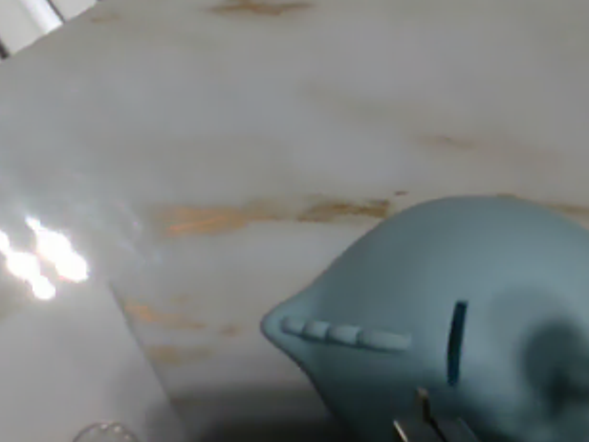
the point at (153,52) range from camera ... 0.364 meters.
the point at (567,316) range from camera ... 0.272 meters.
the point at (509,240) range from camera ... 0.285 meters.
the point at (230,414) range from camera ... 0.355 meters.
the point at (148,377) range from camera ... 0.308 meters.
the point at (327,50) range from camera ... 0.380 meters.
